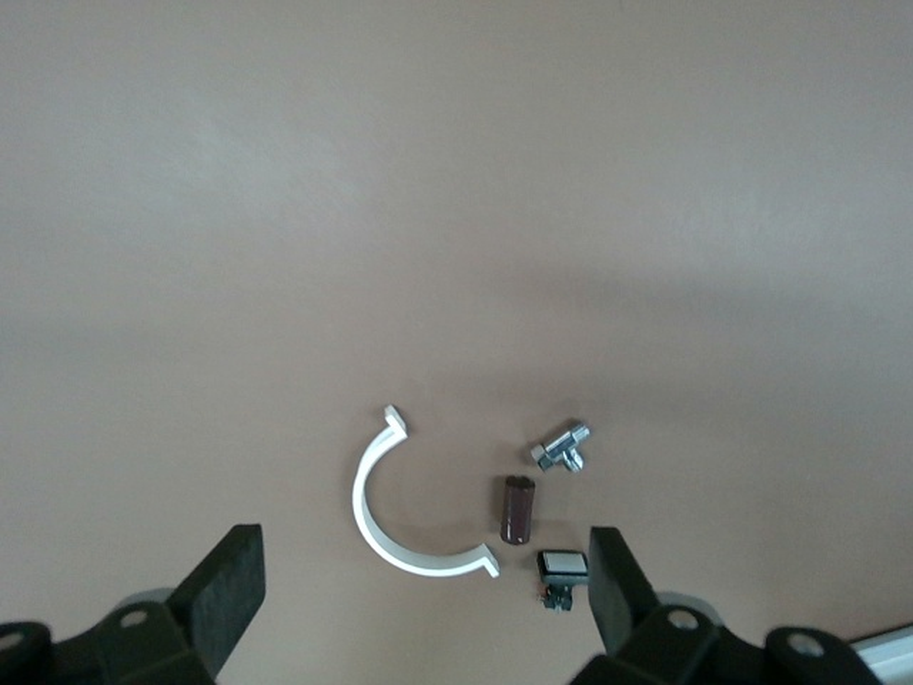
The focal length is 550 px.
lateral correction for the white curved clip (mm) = left 28
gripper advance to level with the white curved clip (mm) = 370
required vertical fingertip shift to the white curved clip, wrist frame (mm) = down 185
